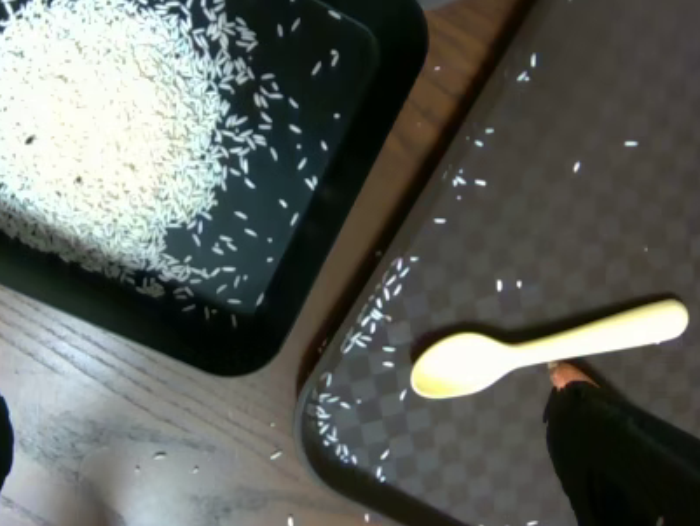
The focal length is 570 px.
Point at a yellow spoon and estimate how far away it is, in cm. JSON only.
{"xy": [463, 364], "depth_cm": 29.9}
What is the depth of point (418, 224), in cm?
29.1
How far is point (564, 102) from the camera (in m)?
0.29
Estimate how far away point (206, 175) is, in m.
0.28
